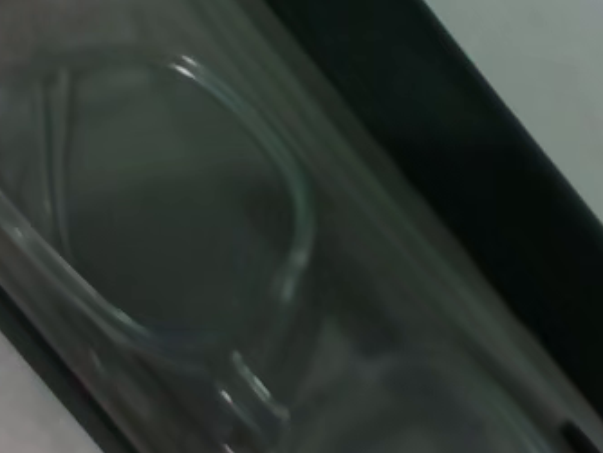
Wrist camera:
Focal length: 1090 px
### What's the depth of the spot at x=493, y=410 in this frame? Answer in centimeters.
approximately 21.0 cm

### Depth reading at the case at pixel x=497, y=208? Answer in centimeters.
approximately 15.2 cm

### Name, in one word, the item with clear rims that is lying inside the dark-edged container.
Glasses

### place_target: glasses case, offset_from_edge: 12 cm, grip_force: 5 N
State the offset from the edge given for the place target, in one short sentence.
The offset from the edge is 12 cm.

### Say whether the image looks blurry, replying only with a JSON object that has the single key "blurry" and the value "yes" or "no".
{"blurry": "yes"}

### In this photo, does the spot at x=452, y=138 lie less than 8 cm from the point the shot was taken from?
no

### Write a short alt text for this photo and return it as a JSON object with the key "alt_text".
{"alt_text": "Blurry close-up of clear-framed glasses lying in a dark-edged case on a pale surface"}

